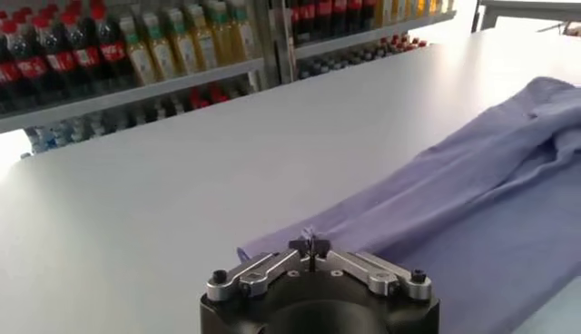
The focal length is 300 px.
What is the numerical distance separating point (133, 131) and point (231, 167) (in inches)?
9.62

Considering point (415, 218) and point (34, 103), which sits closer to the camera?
point (415, 218)

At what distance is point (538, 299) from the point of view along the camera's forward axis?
21.8 cm

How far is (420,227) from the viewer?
0.877 feet

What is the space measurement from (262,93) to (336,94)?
0.499 ft

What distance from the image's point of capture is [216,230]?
1.042 ft

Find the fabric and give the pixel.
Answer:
(472,200)

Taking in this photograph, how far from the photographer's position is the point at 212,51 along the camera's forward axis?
3.375 ft

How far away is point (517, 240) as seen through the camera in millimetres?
259

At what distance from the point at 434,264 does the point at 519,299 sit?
2.40 inches

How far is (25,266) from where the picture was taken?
30.3 cm

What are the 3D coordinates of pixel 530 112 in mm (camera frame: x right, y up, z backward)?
(334, 82, -412)

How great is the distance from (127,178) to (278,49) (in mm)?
762

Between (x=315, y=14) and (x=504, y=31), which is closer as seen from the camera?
(x=504, y=31)

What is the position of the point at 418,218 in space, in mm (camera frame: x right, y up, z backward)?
(120, -43, -279)

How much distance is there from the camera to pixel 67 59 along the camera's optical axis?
86.9 centimetres

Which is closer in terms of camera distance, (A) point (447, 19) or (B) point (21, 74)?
(B) point (21, 74)

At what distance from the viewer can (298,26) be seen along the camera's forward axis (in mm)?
1123
